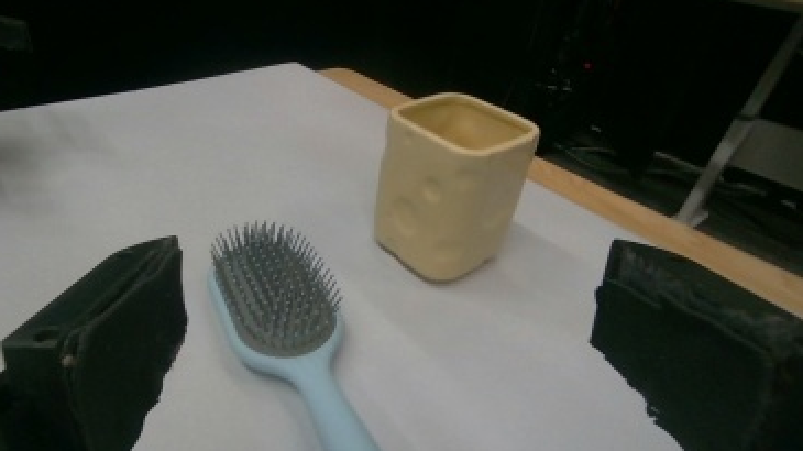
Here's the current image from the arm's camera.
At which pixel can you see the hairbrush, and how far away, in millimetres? <287, 322>, 279 millimeters
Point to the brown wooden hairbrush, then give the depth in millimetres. not in frame
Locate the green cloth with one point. green cloth not found
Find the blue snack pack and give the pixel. not in the image
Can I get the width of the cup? 99 millimeters
